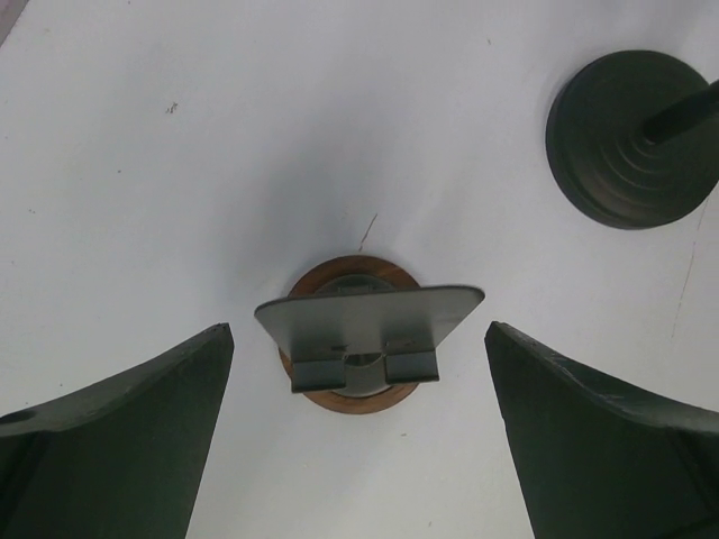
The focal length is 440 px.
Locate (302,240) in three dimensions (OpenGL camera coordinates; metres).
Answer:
(-0.037, 0.020, -0.268)

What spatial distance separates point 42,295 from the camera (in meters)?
0.256

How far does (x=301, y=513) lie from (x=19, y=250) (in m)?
0.229

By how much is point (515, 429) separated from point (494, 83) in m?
0.235

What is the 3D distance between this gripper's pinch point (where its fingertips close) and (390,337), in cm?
2.5

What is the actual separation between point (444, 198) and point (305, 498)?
202mm

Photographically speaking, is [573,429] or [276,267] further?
[276,267]

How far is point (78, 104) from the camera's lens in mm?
261

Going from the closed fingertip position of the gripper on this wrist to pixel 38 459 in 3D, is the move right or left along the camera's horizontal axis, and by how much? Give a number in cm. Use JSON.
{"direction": "left", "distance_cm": 4.4}

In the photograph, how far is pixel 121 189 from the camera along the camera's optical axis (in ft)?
0.857

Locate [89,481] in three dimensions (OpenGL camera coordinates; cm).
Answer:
(-4.5, -3.5, -7.2)

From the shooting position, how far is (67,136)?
26.0 centimetres

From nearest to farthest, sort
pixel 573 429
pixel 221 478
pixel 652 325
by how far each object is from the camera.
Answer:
pixel 573 429
pixel 221 478
pixel 652 325

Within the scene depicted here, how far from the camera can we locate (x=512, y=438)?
12.4 cm

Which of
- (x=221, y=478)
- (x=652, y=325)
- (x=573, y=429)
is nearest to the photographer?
(x=573, y=429)

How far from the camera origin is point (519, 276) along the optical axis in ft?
0.911

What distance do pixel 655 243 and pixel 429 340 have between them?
0.655 feet

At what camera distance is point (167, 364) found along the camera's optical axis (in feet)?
0.344

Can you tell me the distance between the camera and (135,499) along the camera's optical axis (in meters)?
0.086

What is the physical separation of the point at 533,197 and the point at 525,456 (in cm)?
20.4

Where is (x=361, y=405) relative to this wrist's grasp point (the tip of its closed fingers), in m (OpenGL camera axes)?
(0.001, -0.061, -0.112)

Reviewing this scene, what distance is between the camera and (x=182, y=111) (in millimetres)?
266

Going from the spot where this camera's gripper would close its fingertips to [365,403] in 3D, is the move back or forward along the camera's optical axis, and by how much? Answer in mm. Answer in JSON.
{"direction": "forward", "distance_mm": 112}

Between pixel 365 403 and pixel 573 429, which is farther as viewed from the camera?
pixel 365 403

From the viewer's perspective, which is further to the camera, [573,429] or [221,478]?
[221,478]

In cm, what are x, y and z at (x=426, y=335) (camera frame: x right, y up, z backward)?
(2.4, -2.4, -17.1)

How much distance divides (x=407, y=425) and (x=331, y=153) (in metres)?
0.174
